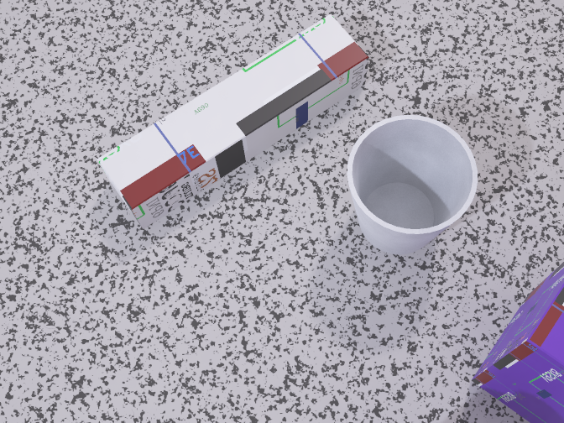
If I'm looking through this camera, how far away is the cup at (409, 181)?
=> Roughly 52 centimeters.
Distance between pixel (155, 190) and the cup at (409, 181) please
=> Approximately 17 centimeters.
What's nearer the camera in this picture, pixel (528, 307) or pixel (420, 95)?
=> It's pixel (528, 307).
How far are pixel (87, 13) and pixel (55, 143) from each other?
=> My estimate is 11 centimeters.
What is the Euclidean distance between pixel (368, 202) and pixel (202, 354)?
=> Roughly 15 centimeters.
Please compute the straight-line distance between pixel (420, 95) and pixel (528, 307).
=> Best guess: 19 centimeters.
